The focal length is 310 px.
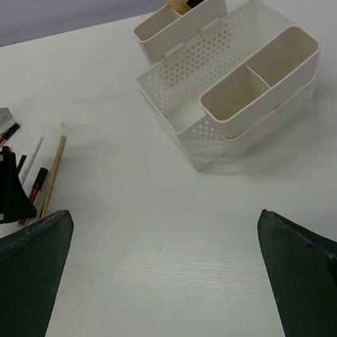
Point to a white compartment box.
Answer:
(229,95)

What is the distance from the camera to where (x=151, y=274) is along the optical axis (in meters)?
0.396

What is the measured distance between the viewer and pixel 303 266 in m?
0.099

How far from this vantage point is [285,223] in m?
0.118

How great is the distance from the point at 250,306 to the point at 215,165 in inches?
7.22

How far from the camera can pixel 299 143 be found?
0.413 m

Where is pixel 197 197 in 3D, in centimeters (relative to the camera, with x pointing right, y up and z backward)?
(4.0, -4.0, -42.4)

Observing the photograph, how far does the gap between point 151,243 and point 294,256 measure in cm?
32.3

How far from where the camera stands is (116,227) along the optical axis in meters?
0.442

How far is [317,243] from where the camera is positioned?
3.82 inches

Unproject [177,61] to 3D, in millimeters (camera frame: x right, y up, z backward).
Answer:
(12, 148, -433)

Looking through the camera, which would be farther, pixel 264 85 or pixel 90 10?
pixel 90 10

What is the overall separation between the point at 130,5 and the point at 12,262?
0.688 meters

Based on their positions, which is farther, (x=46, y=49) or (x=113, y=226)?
(x=46, y=49)

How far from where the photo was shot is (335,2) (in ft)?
1.640

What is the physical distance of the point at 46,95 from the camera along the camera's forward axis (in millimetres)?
621

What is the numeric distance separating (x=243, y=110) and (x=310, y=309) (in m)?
0.235

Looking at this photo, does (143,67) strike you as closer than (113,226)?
No
